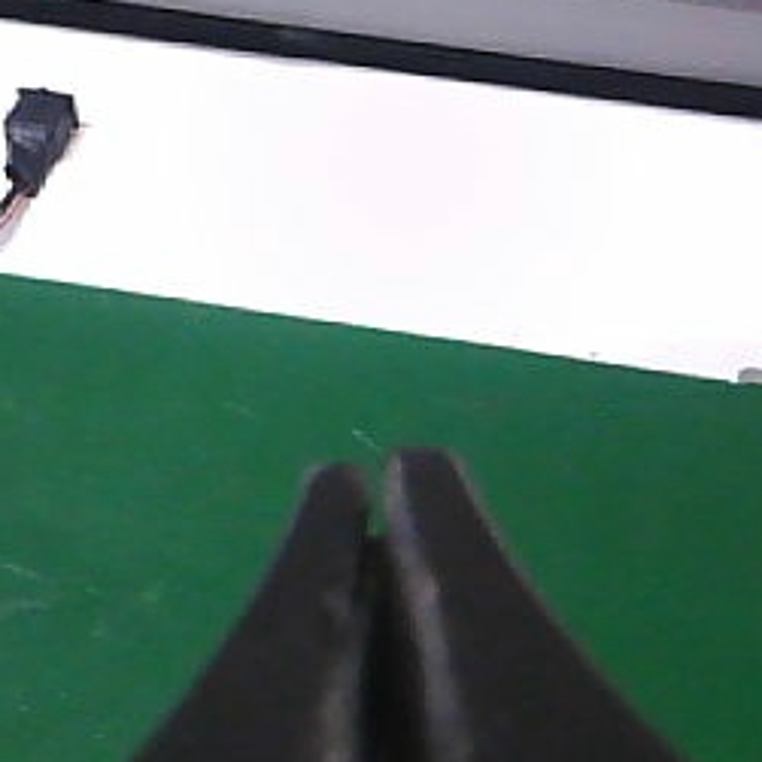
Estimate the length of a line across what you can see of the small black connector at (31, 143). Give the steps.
True size ~ 3.6 cm
Opposite edges: (12, 182), (57, 92)
Apparent size = sqrt((57 - 12)**2 + (182 - 92)**2) = 101 px
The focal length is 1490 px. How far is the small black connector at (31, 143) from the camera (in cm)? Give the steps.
Depth = focal length * true size / apparent size = 1490 * 3.6 / 101 = 53.1 cm
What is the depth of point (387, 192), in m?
0.510
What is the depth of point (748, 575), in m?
0.334
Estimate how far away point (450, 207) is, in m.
0.505
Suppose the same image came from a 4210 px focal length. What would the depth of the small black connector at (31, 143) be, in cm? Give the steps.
Depth = focal length * true size / apparent size = 4210 * 3.6 / 101 = 150.1 cm
